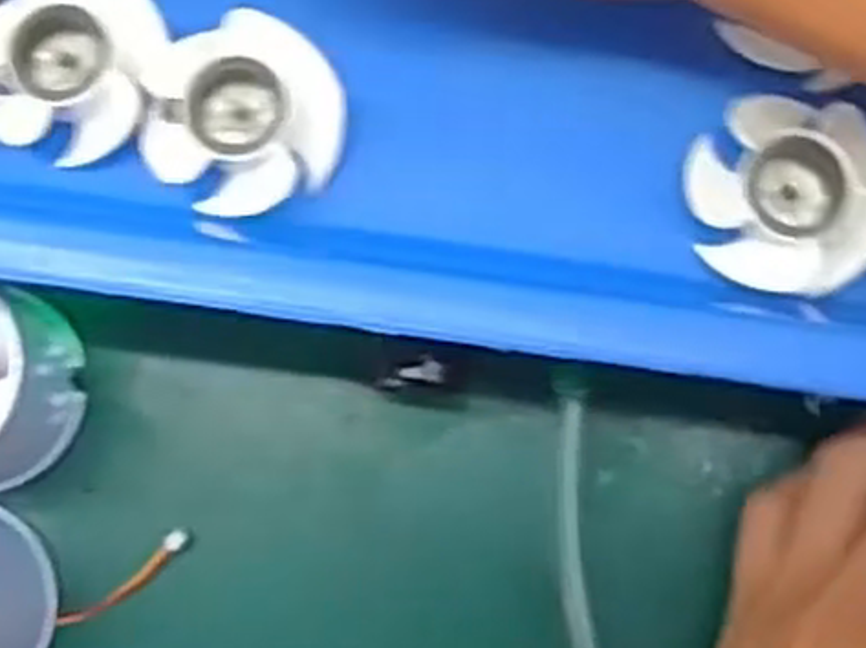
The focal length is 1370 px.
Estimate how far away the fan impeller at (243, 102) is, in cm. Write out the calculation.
Opposite edges: (243, 9), (243, 220)
Actual size: about 4.8 cm
Size in pixels = 220 - 9 = 211 px
Distance = focal length * actual size / size in pixels = 1370 * 4.8 / 211 = 31.2 cm
